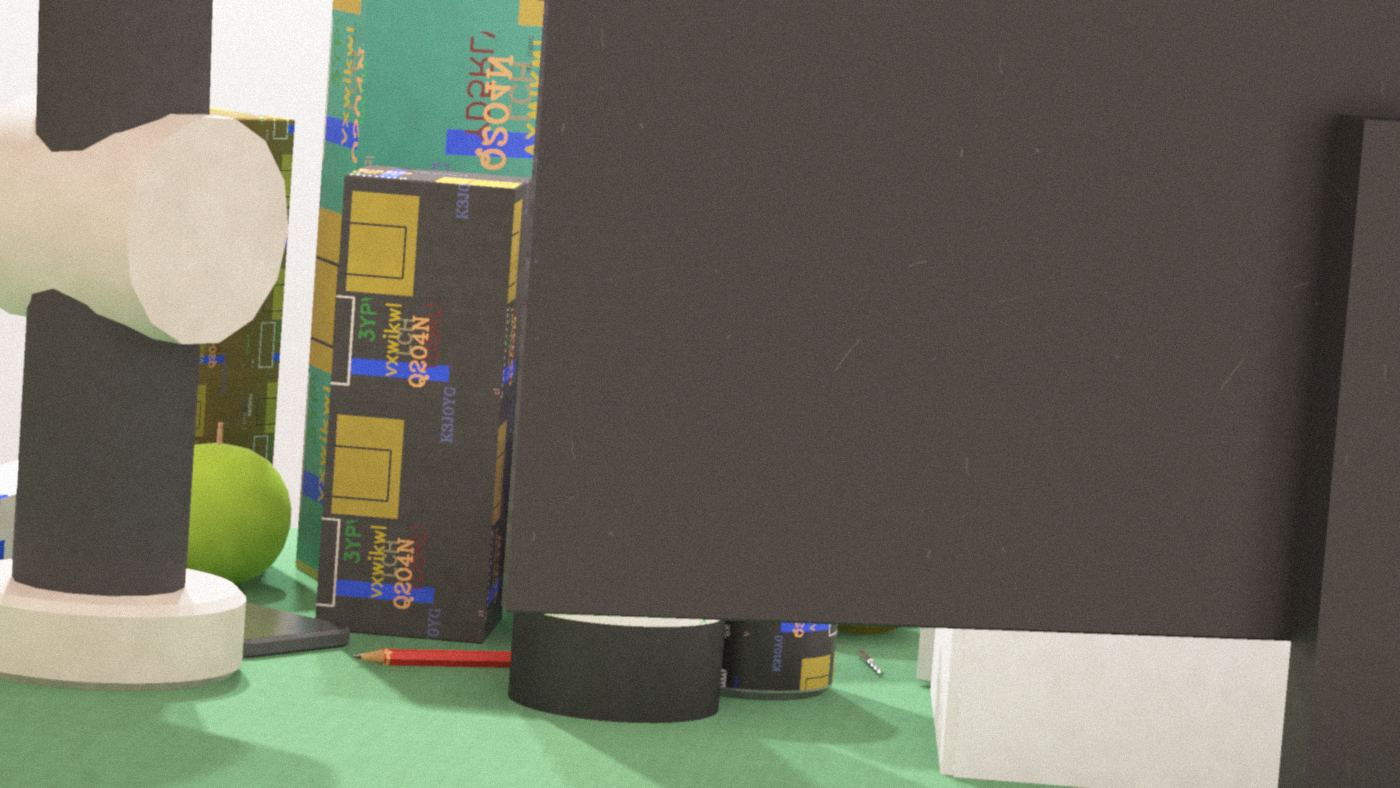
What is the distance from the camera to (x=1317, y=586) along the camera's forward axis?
158.8 centimetres

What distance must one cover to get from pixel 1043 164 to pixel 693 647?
38.5 cm

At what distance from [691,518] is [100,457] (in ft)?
1.297

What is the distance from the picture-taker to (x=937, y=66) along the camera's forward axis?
155.8cm

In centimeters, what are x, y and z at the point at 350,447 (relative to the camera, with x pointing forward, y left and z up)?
(202.9, 15.3, -2.3)

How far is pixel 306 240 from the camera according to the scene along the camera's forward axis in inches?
105.44

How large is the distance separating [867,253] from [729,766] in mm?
314

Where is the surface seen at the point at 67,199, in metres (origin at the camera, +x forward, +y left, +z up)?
(1.852, 0.253, 0.078)

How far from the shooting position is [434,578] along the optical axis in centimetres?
203.3

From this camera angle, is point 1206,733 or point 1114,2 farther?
point 1206,733

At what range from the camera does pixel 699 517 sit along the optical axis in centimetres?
156.0

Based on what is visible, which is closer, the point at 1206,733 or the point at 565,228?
the point at 565,228

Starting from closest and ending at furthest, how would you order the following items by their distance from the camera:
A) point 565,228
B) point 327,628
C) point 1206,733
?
point 565,228
point 1206,733
point 327,628

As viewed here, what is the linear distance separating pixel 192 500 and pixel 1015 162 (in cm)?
64.6

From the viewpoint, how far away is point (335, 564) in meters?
2.036

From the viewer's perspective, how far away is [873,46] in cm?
155.2

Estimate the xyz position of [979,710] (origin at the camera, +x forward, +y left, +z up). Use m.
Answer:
(1.814, -0.110, -0.124)

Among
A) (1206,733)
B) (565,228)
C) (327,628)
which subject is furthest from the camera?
(327,628)

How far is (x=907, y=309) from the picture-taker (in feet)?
5.139

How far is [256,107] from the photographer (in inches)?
105.29

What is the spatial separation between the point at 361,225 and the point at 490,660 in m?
0.201

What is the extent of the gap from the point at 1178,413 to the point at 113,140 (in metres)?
0.490
